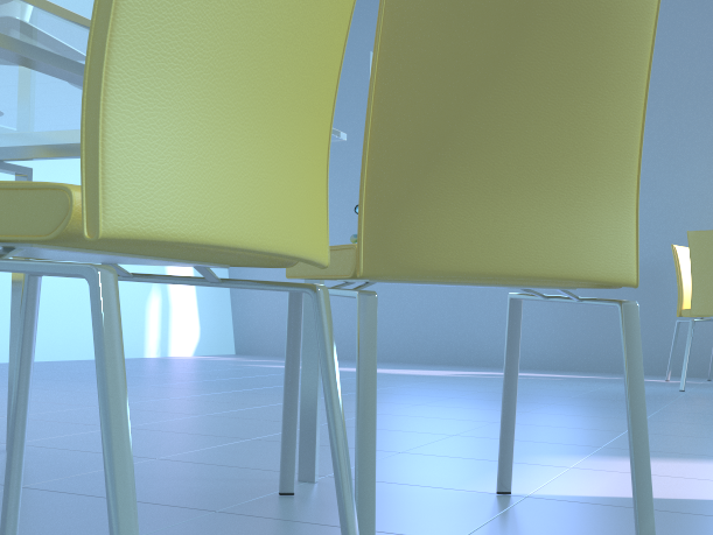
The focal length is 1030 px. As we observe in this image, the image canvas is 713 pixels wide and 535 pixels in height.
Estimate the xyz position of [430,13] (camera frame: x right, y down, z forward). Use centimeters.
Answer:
(8, -29, 120)

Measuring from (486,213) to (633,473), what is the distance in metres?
0.36

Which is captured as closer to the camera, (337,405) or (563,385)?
(337,405)

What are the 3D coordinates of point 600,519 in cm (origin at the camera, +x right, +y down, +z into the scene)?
(35, 37, 151)

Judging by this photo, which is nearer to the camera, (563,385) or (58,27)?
(58,27)

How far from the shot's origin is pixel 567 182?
4.17ft

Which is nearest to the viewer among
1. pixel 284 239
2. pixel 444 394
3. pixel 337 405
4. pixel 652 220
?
pixel 284 239

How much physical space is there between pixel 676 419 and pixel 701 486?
4.56 ft

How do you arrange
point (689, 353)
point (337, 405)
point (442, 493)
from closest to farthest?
point (337, 405) < point (442, 493) < point (689, 353)

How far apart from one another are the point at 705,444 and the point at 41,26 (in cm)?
198

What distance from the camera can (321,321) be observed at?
100 cm

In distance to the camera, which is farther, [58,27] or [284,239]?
[58,27]

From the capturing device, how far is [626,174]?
4.28ft

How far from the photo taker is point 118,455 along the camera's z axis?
68cm

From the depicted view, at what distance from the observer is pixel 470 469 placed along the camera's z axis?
1963 mm

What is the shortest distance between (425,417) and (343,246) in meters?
1.72

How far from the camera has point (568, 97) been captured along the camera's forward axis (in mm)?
1257

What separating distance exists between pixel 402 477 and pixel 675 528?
52 centimetres

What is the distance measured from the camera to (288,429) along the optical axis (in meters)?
1.59

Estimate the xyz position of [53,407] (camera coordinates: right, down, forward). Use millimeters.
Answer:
(-853, 393, 2860)

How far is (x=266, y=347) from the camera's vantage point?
6.83 m

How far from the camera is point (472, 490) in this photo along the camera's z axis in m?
1.72

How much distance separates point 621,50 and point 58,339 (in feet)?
14.8
